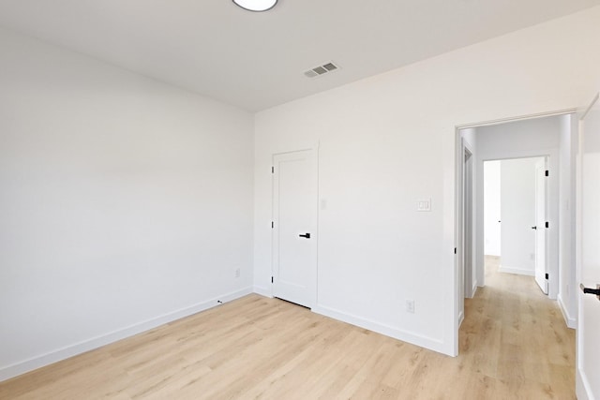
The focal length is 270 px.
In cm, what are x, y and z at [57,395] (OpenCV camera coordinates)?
(-179, 144, 200)

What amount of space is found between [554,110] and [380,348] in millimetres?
2482

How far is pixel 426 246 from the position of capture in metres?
2.65

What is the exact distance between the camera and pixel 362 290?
3.09 metres

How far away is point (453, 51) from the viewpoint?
2.49m

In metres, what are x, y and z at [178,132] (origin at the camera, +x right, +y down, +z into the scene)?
(-1.49, -0.83, 3.33)

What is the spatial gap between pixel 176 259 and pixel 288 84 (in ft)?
8.24

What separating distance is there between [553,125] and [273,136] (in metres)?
4.06

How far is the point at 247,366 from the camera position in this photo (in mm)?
2354

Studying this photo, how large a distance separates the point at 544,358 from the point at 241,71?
4035 mm

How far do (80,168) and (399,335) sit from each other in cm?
355

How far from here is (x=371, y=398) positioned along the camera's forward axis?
6.46 ft

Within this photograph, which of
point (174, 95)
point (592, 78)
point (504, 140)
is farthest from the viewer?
point (504, 140)

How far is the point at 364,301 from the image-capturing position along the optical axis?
307cm

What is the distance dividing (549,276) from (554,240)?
641 millimetres

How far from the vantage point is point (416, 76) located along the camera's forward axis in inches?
107

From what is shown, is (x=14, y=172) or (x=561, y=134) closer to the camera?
(x=14, y=172)

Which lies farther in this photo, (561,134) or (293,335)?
(561,134)

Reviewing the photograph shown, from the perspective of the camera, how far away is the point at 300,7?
1.94 meters

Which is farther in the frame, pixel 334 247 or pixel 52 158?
pixel 334 247

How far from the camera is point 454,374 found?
2.23 meters

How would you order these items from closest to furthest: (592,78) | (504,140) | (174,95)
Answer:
(592,78) → (174,95) → (504,140)

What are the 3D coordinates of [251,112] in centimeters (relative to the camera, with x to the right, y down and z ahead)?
(-76, -137, 427)
